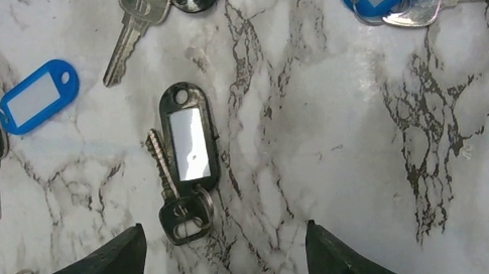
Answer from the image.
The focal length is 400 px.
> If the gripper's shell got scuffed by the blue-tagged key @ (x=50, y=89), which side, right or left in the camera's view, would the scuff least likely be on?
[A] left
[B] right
B
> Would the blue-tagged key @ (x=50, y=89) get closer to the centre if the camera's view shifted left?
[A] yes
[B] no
A
